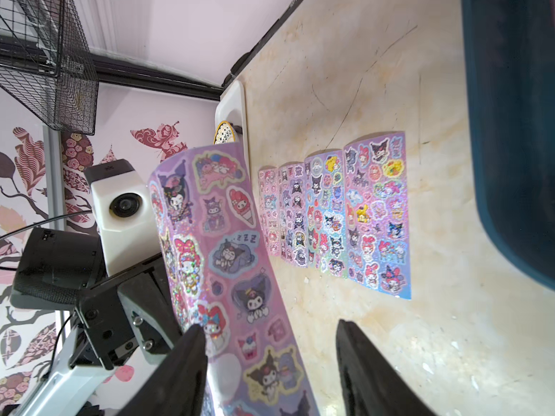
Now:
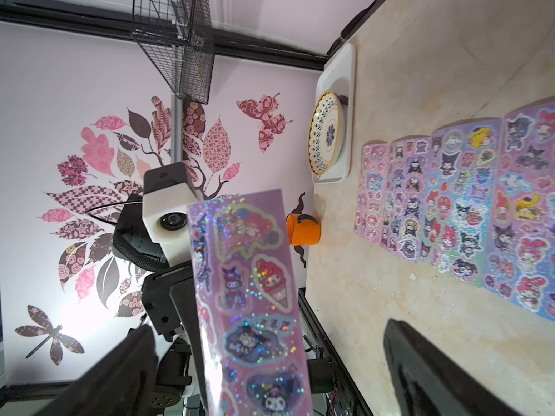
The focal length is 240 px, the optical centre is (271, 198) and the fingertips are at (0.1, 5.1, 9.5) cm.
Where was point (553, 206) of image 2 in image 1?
[374, 211]
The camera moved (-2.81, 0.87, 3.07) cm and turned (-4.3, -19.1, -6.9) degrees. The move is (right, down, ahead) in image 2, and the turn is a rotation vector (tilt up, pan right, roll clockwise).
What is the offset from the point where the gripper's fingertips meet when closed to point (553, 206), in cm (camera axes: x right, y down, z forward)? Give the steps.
Match in image 1: (374, 211)
Lens distortion: small
Without the rotation = (374, 211) rotated by (4.3, 19.1, 6.9) degrees = (487, 215)
Shift in x = 487 - 553 = -66 px
Pixels from centre = 487 - 271 = 216 px
Depth = (focal length * move right - pixels from centre * move ahead) / shift = (240 * (-2.81) - 216 * 3.07) / (-66) = (-674.4 - 663.12) / (-66) = -1337.52 / (-66) = 20.3 cm
Right of the camera = (x - centre x) * depth / focal length = (553 - 271) * 20.3 / 240 = 23.9 cm
Down from the camera = (y - centre y) * depth / focal length = (206 - 198) * 20.3 / 240 = 0.7 cm
Offset = (right, down, depth) - fingertips = (23.9, 0.7, 20.3) - (0.1, 5.1, 9.5) = (23.8, -4.4, 10.8) cm
Between the fingers? no
